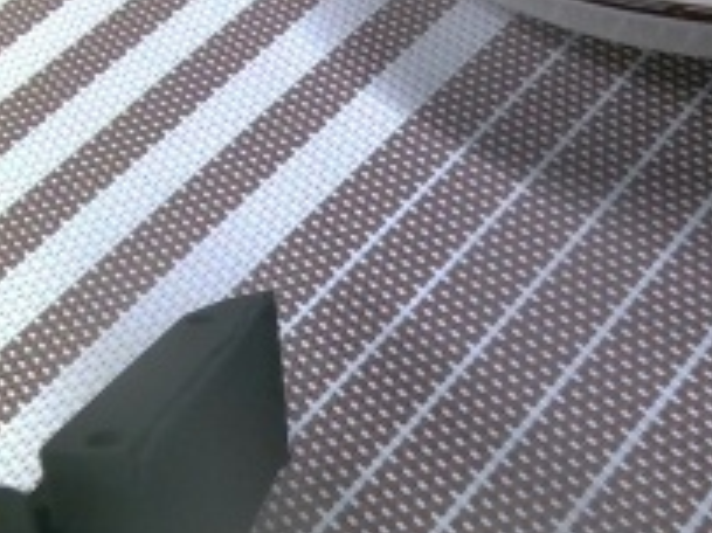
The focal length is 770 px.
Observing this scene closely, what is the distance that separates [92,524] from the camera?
6.8cm

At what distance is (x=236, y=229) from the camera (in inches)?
5.26

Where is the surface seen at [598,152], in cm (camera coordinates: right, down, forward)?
(4.0, -1.9, 12.2)

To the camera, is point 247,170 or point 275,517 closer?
point 275,517

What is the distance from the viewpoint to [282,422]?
4.40 inches

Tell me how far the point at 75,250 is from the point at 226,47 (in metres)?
0.048

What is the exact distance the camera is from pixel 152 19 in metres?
0.163

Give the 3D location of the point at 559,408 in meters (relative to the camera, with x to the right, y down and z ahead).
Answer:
(0.029, 0.020, 0.105)

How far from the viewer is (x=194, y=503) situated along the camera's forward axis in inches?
2.96

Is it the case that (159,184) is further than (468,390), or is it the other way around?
(159,184)

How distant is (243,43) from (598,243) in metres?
0.080

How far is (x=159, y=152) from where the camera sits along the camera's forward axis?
0.146m

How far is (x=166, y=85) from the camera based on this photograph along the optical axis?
0.503ft

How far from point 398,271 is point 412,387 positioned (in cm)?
1.9

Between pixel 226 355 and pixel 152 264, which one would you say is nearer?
pixel 226 355

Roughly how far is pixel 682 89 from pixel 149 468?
0.103 m

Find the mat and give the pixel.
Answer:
(541, 219)

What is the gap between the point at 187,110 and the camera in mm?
149
